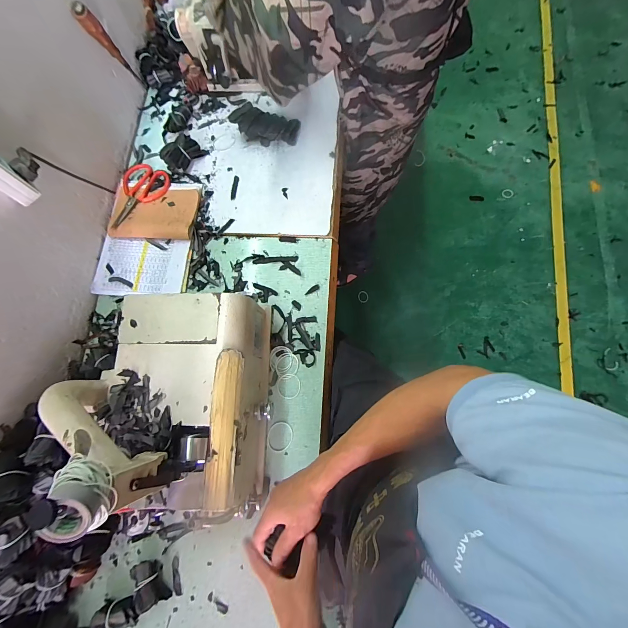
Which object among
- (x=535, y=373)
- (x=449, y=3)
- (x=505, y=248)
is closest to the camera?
(x=449, y=3)

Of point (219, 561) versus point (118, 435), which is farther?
point (219, 561)

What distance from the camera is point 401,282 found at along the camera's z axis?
4.674 ft

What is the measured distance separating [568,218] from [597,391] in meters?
0.81

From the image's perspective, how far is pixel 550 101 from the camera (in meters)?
1.62

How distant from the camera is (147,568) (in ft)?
1.76

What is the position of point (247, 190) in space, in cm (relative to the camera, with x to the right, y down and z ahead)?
(-16.0, -29.8, 74.3)

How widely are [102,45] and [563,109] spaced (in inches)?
80.15

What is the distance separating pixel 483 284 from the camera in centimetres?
141.1

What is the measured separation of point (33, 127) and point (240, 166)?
389mm

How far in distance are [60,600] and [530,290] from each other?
177.1 cm

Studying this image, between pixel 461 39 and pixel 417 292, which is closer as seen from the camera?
pixel 461 39

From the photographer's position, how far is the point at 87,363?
62.9 centimetres

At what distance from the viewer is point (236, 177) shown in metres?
0.76

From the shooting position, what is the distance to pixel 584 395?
4.182 feet

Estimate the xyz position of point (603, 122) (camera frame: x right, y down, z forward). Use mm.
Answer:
(1460, -965, 1553)

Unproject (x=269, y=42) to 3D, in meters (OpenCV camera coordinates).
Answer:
(-0.068, -0.409, 0.465)

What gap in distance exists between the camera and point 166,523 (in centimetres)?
57.5

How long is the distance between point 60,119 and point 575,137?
6.963 ft

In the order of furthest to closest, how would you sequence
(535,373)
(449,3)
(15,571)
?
(535,373) → (449,3) → (15,571)

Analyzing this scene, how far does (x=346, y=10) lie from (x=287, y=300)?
1.582 feet

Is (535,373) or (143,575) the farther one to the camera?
(535,373)

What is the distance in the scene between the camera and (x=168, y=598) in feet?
1.77
